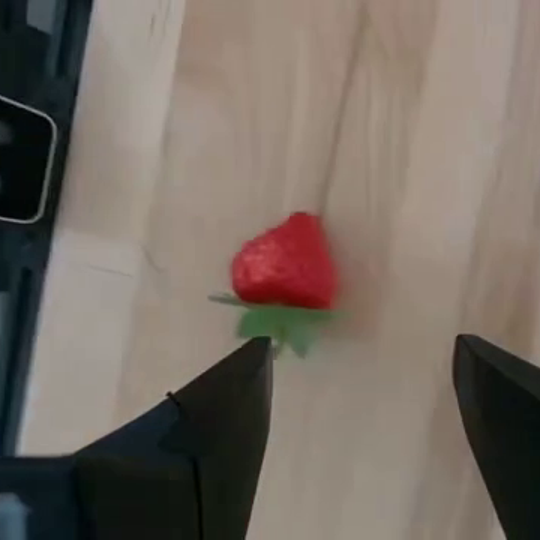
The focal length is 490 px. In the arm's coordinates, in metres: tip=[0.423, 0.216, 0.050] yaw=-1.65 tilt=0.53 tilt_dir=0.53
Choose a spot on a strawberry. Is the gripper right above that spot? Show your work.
Strawberry: at (282, 269)
Where the gripper would land: (399, 340)
Gap right in the image ≈ -0.032 m
Gap up in the image ≈ 0.023 m
Image right, in the arm's axes = (cos(yaw), sin(yaw)) = (cos(-1.65), sin(-1.65)) = (-0.079, -0.997)
Image up, in the arm's axes = (-sin(yaw), cos(yaw)) = (0.997, -0.079)
Move = gap right * image right + gap up * image up = -0.032 * (-0.079, -0.997) + 0.023 * (0.997, -0.079) = (0.025, 0.030) m
Target = tip + move = (0.423, 0.216) + (0.025, 0.030) = (0.448, 0.246) m
Distance to move = sqrt(0.025^2 + 0.030^2) = 0.039 m
Lined up (within 0.02 m)? 0.039 >= 0.02, so no
